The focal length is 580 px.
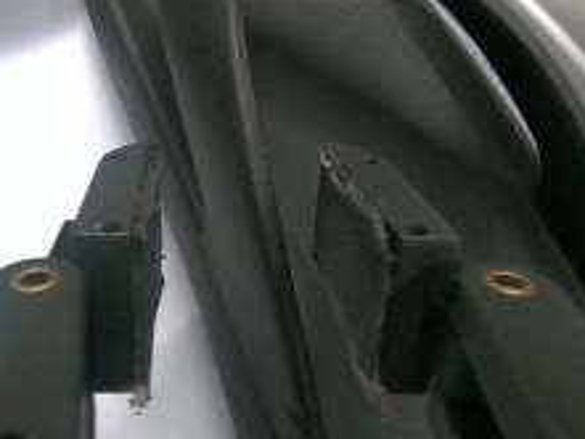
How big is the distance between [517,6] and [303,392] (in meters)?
0.150

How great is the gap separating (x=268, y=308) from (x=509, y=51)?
99 mm

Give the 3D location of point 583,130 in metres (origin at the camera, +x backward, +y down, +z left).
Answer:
(-0.156, -0.022, -0.072)

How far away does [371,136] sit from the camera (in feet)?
0.569

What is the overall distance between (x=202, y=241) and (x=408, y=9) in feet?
0.377

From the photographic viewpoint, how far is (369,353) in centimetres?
9.0

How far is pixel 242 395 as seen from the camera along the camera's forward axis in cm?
12.9

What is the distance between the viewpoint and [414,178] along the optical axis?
16.8cm

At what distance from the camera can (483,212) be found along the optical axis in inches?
6.39

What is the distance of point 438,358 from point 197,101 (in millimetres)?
74

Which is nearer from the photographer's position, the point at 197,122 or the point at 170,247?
the point at 197,122

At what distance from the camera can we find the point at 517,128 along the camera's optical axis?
172mm

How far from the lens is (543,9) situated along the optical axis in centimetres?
18.8

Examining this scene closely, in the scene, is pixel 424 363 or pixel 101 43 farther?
pixel 101 43

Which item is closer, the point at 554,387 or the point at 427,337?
the point at 554,387

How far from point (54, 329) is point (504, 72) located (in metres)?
0.140

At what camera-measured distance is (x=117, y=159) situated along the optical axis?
101mm

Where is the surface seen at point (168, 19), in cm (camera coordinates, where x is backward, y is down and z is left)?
(-13.5, -4.9, 3.0)

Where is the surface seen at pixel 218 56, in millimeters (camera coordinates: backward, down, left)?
(-119, -34, 16)

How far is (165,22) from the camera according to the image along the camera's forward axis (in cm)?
13.6

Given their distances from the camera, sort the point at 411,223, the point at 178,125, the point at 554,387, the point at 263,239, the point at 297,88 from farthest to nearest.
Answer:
the point at 297,88 > the point at 178,125 > the point at 263,239 > the point at 411,223 > the point at 554,387

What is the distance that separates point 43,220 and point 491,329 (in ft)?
0.407

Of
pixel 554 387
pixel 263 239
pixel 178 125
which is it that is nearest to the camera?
pixel 554 387
